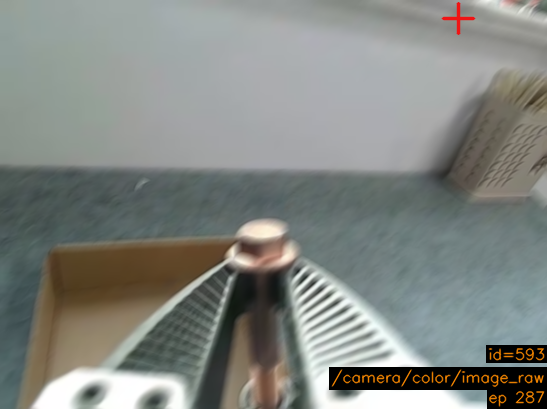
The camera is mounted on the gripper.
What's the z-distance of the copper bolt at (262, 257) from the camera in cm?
11cm
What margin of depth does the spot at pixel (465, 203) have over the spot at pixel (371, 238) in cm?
13cm
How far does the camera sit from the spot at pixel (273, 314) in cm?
12cm
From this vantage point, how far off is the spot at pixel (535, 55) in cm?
57cm
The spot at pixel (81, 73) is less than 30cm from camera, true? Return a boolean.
false
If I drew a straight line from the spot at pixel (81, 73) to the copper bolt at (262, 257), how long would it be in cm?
37cm
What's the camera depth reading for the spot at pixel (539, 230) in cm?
59cm
